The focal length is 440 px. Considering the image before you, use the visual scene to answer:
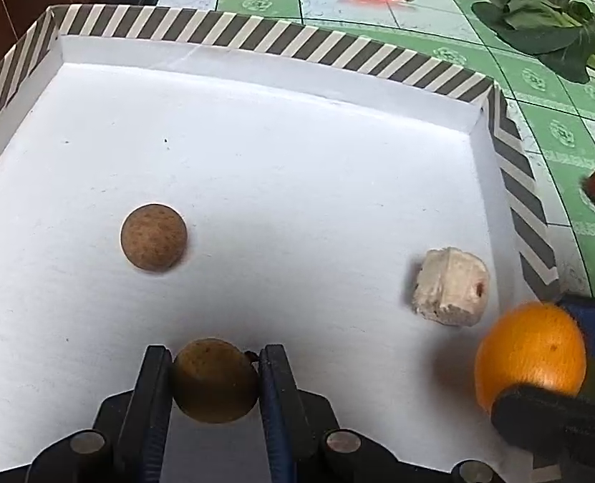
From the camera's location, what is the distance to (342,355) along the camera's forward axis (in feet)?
0.469

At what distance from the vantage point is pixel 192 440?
12.0 centimetres

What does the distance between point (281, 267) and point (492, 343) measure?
0.079 m

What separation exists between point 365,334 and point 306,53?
12.8 cm

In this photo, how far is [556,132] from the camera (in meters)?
0.239

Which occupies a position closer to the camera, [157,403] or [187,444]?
[157,403]

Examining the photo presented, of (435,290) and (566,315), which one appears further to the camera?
(435,290)

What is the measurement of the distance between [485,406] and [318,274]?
0.248ft

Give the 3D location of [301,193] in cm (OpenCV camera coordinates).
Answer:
(0.2, -1.9, 17.6)

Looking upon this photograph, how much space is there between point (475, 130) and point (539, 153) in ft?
0.169

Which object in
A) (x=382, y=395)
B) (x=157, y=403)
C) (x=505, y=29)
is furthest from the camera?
(x=505, y=29)

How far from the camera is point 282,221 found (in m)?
0.168

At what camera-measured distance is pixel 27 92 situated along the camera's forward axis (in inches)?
6.62

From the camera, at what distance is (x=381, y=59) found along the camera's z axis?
0.193 m

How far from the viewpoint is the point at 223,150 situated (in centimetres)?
18.2

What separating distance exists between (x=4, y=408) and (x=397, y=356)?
13.2 centimetres

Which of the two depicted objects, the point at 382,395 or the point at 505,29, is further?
the point at 505,29

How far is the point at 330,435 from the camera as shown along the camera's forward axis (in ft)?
0.271

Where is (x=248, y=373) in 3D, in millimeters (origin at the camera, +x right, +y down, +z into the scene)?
(-12, 34, 111)

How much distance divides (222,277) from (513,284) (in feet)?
0.368

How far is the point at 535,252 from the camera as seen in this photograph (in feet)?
0.488

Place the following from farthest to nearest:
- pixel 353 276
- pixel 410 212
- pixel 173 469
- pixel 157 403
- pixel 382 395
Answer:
1. pixel 410 212
2. pixel 353 276
3. pixel 382 395
4. pixel 173 469
5. pixel 157 403

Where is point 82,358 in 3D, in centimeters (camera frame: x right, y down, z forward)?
(-6.8, 3.8, 12.6)
